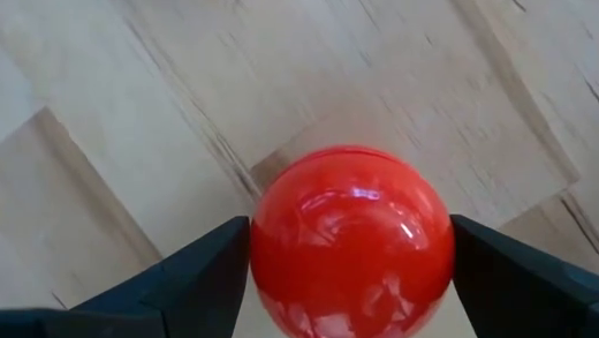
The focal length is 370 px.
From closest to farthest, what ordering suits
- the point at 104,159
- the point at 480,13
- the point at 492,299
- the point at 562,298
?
the point at 562,298 < the point at 492,299 < the point at 480,13 < the point at 104,159

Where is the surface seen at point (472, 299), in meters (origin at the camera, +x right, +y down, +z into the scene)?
(0.042, 0.031, 0.088)

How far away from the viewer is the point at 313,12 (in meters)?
0.115

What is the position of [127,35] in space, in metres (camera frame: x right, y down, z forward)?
(-0.056, -0.043, 0.123)

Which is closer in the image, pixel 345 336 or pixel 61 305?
pixel 345 336

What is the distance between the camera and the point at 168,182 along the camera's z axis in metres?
0.129

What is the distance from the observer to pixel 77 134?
0.428 ft

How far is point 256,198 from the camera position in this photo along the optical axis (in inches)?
4.99

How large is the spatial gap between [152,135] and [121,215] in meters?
0.031

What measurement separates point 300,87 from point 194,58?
35 millimetres

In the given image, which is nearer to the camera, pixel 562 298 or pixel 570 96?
pixel 562 298

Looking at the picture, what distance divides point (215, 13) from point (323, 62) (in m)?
0.037

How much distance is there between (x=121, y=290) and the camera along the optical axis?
0.066 meters

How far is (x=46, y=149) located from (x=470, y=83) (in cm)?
14.3

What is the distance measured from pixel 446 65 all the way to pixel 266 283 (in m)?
0.082

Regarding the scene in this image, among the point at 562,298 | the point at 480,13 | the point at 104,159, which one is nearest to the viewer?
the point at 562,298

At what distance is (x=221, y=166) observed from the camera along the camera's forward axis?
0.126 metres

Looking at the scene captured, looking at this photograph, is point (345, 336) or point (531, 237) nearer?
point (345, 336)

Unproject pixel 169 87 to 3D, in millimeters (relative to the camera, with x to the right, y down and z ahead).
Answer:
(-42, -27, 124)

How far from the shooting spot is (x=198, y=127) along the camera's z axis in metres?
0.125

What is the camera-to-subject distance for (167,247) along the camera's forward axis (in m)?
0.133

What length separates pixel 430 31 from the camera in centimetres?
11.2

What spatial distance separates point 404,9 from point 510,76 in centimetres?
3.8
